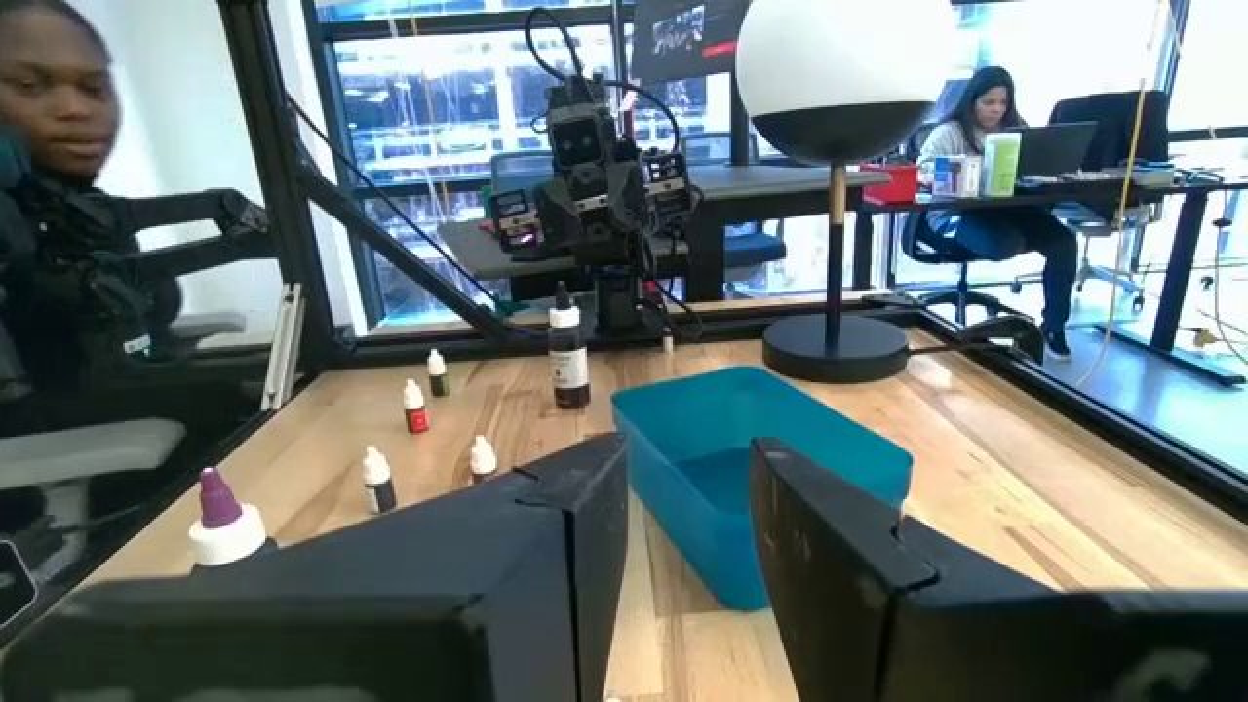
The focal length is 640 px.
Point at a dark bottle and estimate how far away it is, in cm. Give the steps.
Pixel: (570, 357)
Endpoints: (559, 283), (574, 407)
Size in the image = √((574 - 559)² + (407 - 283)²) = 125 px
Physical size ≈ 11.7 cm
Depth = focal length · physical size / size in the image = 640 · 11.7 / 125 = 59.9 cm
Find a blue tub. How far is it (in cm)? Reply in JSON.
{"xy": [691, 420], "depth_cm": 48.4}
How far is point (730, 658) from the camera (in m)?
0.31
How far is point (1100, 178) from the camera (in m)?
2.30
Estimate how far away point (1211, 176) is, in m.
2.43
